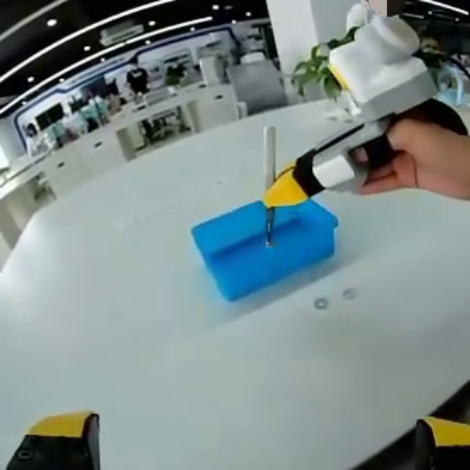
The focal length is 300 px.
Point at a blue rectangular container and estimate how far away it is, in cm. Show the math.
Location: (232, 248)
Opposite edges: (207, 266), (329, 212)
Size in the image = √((329 − 207)² + (266 − 212)²) = 133 px
Actual size ≈ 18.8 cm
Distance = focal length × actual size / size in the image = 300 × 18.8 / 133 = 42.4 cm
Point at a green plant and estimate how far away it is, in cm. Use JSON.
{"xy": [314, 71], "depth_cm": 64.2}
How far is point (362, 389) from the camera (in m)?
0.251
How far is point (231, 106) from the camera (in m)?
2.384
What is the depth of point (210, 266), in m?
0.342
